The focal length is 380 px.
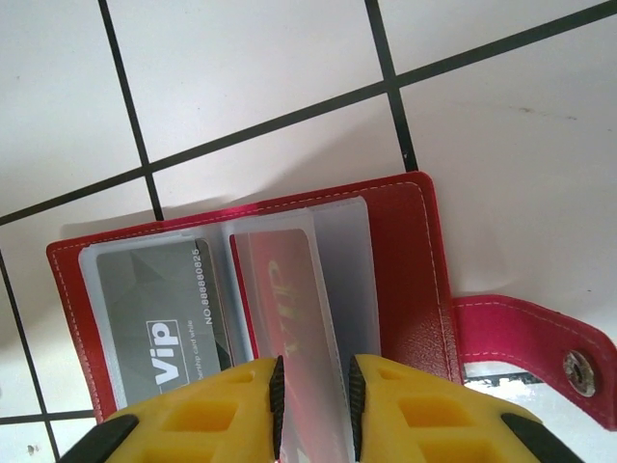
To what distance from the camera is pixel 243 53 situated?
0.441 feet

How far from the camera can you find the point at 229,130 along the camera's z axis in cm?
14.0

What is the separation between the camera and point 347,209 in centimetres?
11.8

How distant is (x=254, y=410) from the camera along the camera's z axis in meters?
0.066

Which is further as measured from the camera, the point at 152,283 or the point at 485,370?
the point at 152,283

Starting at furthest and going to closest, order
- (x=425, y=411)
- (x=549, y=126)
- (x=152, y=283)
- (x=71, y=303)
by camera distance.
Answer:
(x=71, y=303)
(x=152, y=283)
(x=549, y=126)
(x=425, y=411)

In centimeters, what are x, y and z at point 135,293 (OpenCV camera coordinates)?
(-6.6, 2.2, 14.6)

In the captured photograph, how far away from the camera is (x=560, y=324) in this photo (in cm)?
10.4

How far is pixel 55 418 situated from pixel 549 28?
25.8 centimetres

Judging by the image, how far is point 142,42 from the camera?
14.7cm

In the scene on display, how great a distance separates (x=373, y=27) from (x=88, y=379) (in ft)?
0.599

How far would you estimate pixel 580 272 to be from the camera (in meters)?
0.110

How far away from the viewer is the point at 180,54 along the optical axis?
0.466 feet

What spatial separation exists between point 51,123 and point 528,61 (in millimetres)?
185

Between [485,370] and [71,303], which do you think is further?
[71,303]

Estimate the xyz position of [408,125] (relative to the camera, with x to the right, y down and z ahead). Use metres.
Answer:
(0.032, -0.035, 0.120)

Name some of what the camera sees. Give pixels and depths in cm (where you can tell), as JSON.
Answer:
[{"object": "red card", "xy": [284, 290]}, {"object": "grey card", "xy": [159, 300], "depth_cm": 14.2}]

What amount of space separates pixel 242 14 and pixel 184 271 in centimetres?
9.3
